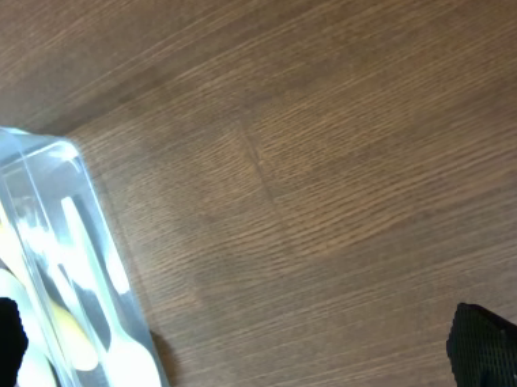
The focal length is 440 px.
Shift needed to aim at the white spoon seen at <128, 361>, excluding any forward motion?
=> left 74 mm and down 178 mm
Along the approach vector, what's the offset from the TCP to the white spoon seen at <128, 361>?
=> 143 mm
